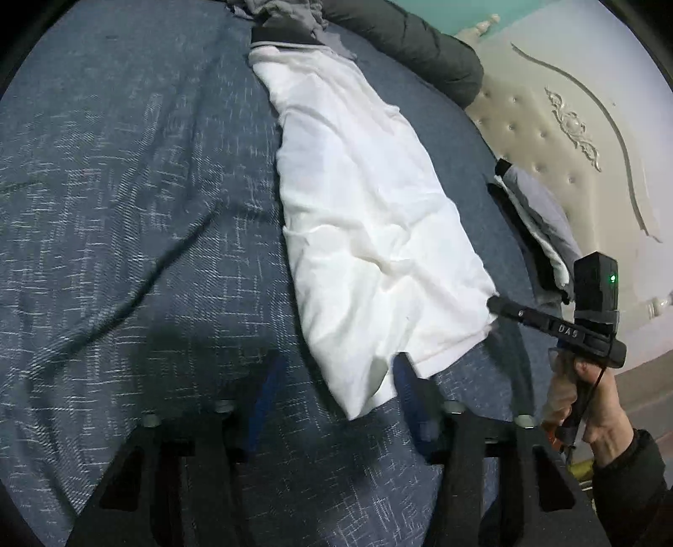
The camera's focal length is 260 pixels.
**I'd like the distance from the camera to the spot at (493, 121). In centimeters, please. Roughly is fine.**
70 centimeters

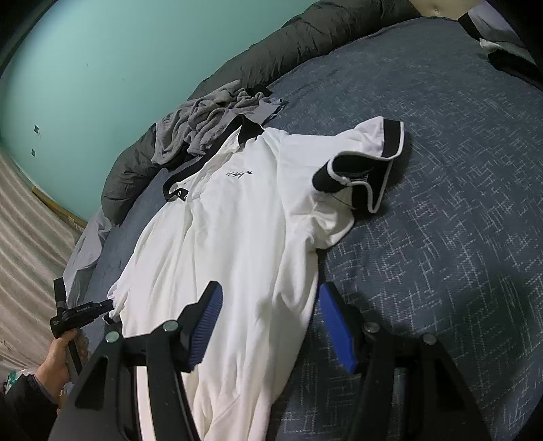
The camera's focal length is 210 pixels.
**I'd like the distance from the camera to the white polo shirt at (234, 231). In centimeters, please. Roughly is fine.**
22 centimeters

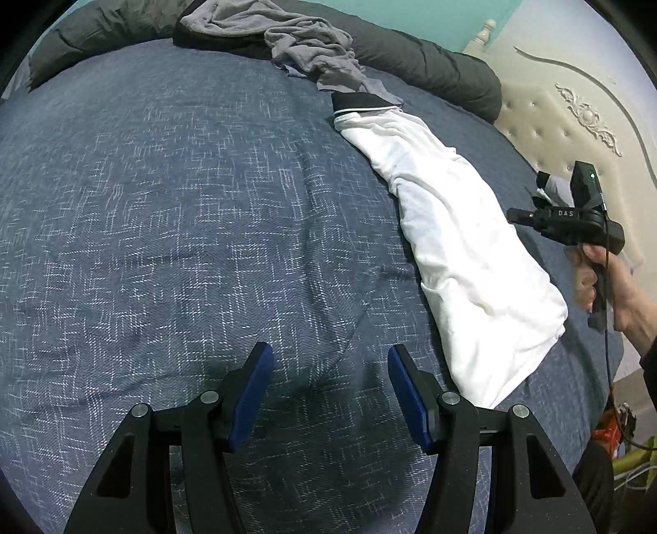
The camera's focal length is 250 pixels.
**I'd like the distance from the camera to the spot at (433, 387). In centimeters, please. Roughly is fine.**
8 centimeters

